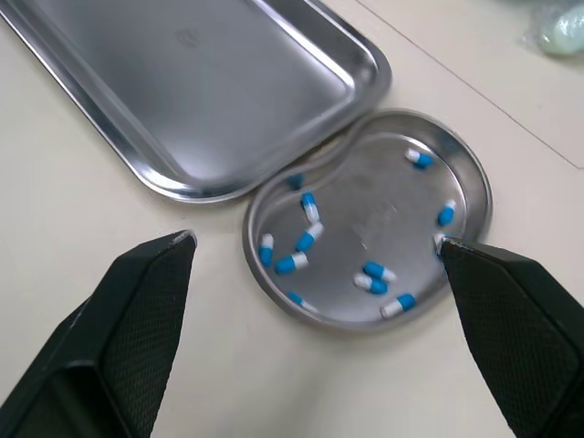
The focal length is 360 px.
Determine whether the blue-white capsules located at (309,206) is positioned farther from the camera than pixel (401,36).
No.
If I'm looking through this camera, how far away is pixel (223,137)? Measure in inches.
About 9.8 in.
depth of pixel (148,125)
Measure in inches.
About 9.5 in.
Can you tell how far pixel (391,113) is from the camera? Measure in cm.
About 25.3 cm.
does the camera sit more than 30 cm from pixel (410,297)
No.
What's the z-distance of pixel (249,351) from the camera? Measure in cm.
About 18.8 cm.
